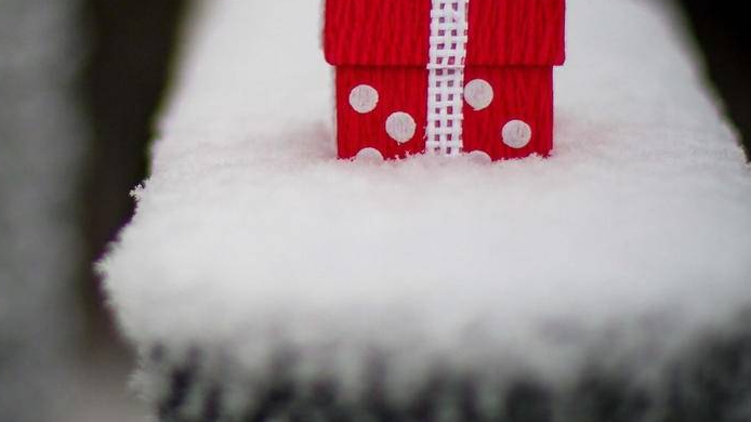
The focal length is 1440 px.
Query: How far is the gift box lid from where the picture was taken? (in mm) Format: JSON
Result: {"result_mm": 180}
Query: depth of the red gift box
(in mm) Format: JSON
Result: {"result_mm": 181}
